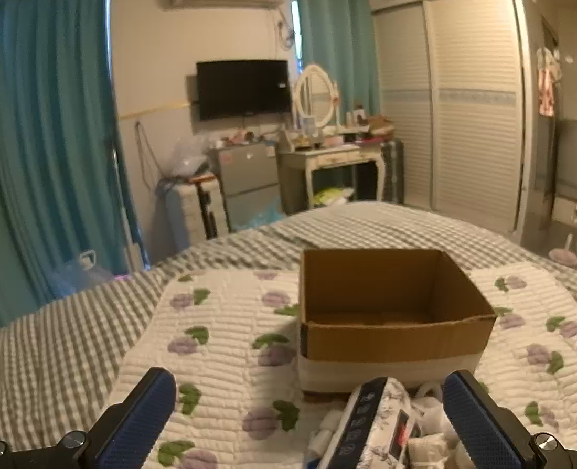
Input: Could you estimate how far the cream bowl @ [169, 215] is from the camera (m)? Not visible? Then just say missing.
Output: missing
